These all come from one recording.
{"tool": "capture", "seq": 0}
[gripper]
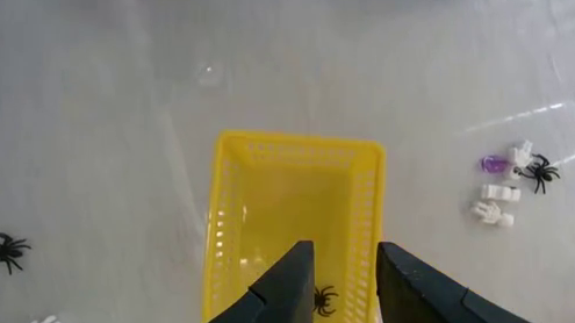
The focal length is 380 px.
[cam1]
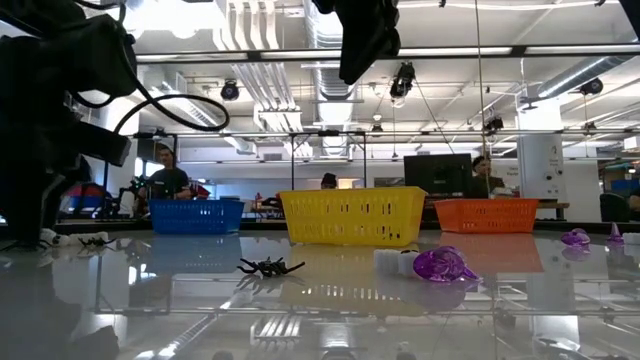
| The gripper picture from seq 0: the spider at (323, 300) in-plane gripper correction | Left 0.8 centimeters and down 12.4 centimeters |
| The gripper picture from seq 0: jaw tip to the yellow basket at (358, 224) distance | 17.8 centimeters |
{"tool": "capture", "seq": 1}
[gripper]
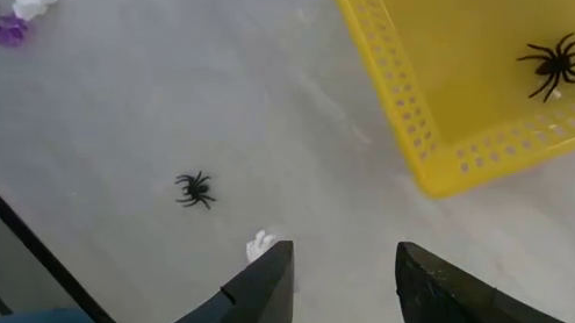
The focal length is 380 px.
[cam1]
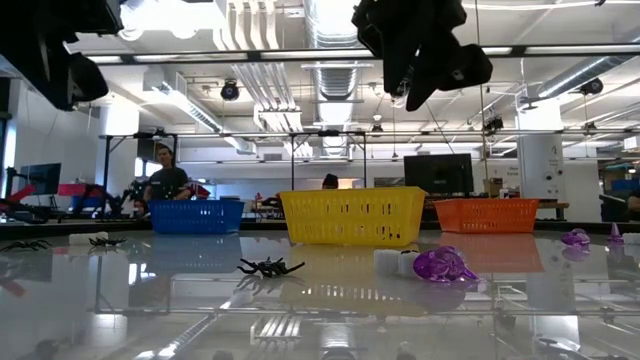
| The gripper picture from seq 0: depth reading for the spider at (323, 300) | 29.8 centimeters |
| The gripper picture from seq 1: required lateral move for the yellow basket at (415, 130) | Right |
